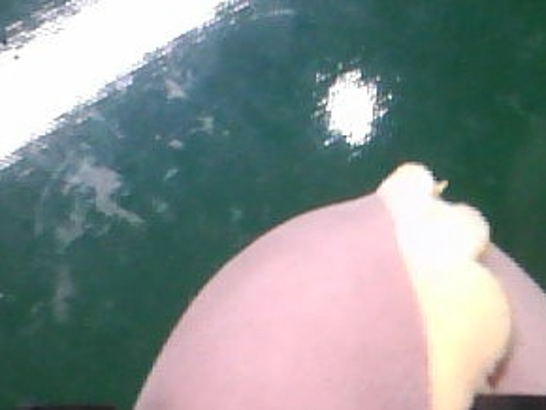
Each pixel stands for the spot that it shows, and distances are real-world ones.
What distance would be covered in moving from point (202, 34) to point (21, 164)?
47mm

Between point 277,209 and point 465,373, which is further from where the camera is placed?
point 277,209

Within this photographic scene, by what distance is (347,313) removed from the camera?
0.383 ft

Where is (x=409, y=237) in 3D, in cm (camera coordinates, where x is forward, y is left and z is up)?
(12.4, -1.8, -0.4)

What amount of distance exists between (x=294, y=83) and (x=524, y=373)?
0.314 ft

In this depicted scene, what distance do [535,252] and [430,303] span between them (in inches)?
3.12

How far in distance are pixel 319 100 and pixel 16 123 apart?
0.210ft

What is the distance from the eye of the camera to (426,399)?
0.113 metres

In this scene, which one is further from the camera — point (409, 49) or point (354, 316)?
point (409, 49)

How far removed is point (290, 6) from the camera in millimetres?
205

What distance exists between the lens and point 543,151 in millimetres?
195

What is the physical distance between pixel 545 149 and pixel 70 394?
0.109m

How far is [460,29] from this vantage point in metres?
0.203

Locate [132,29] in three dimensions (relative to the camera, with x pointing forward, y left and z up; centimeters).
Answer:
(20.4, 3.0, 3.8)

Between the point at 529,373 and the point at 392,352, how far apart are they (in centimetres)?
2.1

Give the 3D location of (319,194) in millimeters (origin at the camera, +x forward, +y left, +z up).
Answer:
(194, -9, 2)

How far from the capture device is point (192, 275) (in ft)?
0.621

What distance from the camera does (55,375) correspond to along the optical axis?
0.603ft

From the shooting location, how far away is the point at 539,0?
0.204m

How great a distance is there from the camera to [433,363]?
0.115 m

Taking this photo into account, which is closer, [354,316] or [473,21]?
[354,316]
